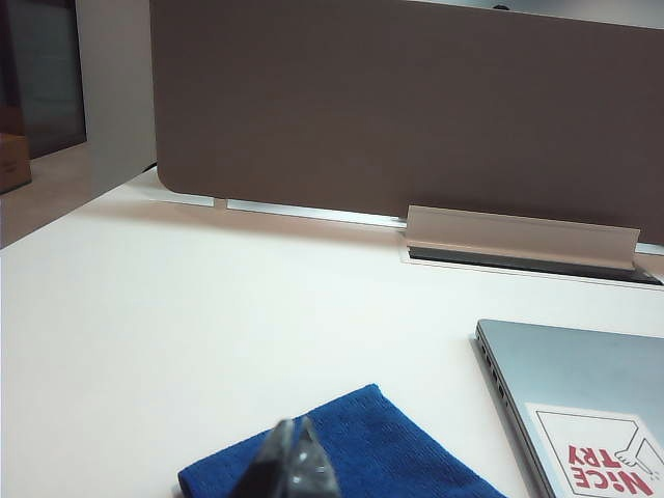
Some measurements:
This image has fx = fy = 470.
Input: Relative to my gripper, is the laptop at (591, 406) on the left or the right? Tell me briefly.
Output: The answer is right.
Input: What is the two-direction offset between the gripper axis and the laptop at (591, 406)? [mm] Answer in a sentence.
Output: It's 208 mm right and 213 mm down in the gripper's frame.
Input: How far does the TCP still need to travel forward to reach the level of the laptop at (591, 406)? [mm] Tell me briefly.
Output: Estimated 208 mm.
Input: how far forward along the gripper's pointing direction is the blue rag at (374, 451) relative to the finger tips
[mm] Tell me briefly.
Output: The blue rag at (374, 451): 147 mm.
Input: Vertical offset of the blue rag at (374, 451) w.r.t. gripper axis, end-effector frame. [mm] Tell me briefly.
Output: Around 192 mm down, I think.
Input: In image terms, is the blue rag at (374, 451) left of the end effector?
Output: no
